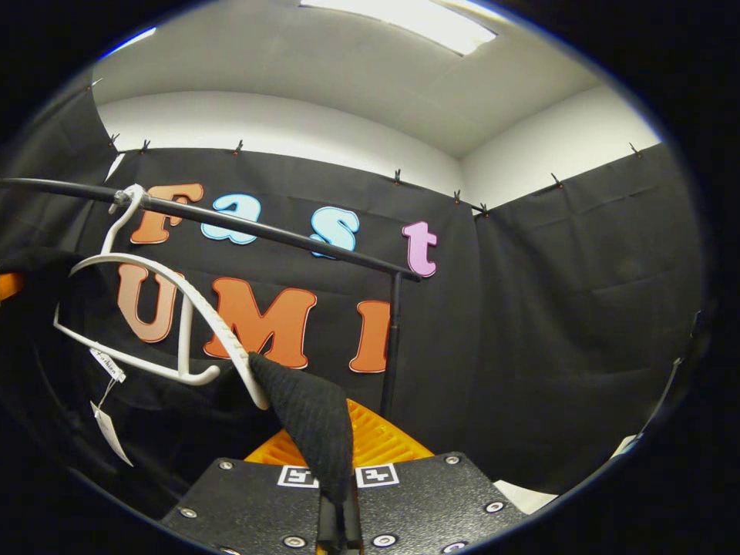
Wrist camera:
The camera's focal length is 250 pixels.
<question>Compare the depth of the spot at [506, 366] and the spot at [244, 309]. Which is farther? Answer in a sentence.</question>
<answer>Depth comparison of the spot at [506, 366] and the spot at [244, 309]: the farther is the spot at [506, 366].</answer>
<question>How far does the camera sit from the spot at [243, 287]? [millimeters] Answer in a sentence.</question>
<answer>The image puts the spot at [243, 287] at a depth of 790 mm.</answer>
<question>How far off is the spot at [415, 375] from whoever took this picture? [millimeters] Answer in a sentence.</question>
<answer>Along the camera's viewing axis, the spot at [415, 375] is 904 mm out.</answer>
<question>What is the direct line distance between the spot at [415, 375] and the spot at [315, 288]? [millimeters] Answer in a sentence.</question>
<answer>distance from the spot at [415, 375] to the spot at [315, 288] is roughly 556 mm</answer>
